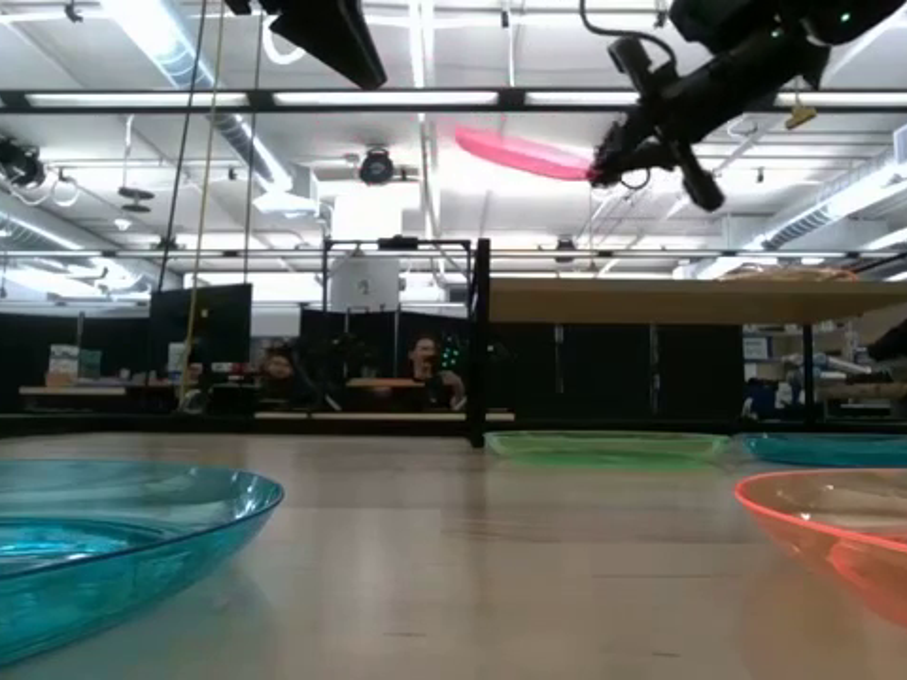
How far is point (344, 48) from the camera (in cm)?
42.5
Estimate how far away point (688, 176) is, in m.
0.602
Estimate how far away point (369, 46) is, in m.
0.459
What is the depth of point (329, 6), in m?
0.408
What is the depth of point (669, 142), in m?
0.586
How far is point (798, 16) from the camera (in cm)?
57.8
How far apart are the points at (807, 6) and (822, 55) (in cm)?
4.3
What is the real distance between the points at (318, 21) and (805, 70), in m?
0.424
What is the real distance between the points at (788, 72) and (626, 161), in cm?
15.3
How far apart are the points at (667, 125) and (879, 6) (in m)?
0.182
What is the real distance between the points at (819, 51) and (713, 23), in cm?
9.6
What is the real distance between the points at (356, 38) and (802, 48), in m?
0.389
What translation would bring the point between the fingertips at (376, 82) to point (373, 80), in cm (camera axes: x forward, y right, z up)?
-1.6, -0.1, -0.6
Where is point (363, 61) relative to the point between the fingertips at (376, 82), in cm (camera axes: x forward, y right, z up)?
-2.5, -0.7, 0.4
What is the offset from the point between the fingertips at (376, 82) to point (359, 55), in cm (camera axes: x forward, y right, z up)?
-2.8, -0.9, 0.7
